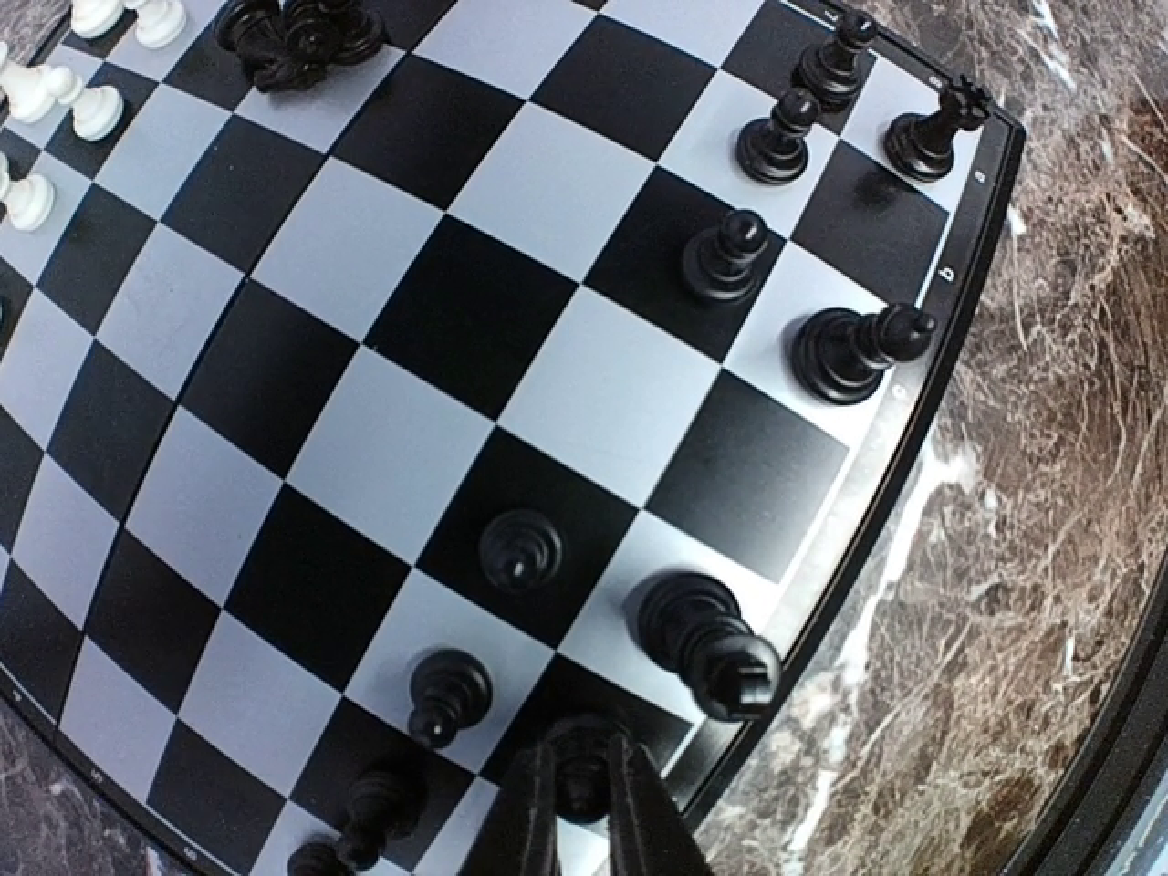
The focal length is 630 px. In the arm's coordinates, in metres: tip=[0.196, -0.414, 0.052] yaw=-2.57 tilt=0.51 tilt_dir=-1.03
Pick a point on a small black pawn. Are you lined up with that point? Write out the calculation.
Small black pawn: at (727, 269)
Spot straight below the gripper: (580, 728)
Offset right in the image ~ 0.028 m
Offset up in the image ~ 0.086 m
Image right, in the arm's axes = (cos(yaw), sin(yaw)) = (cos(-2.57), sin(-2.57)) = (-0.841, -0.541)
Image up, in the arm's axes = (-sin(yaw), cos(yaw)) = (0.541, -0.841)
Move = offset right * image right + offset up * image up = 0.028 * (-0.841, -0.541) + 0.086 * (0.541, -0.841) = (0.023, -0.087) m
Goal = tip + move = (0.196, -0.414) + (0.023, -0.087) = (0.219, -0.501) m
Distance to move = sqrt(0.023**2 + (-0.087)**2) = 0.090 m
Lined up (within 0.02 m)? 0.090 >= 0.02, so no
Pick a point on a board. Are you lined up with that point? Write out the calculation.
Board: at (358, 318)
Spot straight below the gripper: (580, 728)
Offset right in the image ~ -0.043 m
Offset up in the image ~ 0.081 m
Image right, in the arm's axes = (cos(yaw), sin(yaw)) = (cos(-2.57), sin(-2.57)) = (-0.841, -0.541)
Image up, in the arm's axes = (-sin(yaw), cos(yaw)) = (0.541, -0.841)
Move = offset right * image right + offset up * image up = -0.043 * (-0.841, -0.541) + 0.081 * (0.541, -0.841) = (0.080, -0.045) m
Goal = tip + move = (0.196, -0.414) + (0.080, -0.045) = (0.276, -0.459) m
Distance to move = sqrt(0.080**2 + (-0.045)**2) = 0.092 m
Lined up (within 0.02 m)? 0.092 >= 0.02, so no
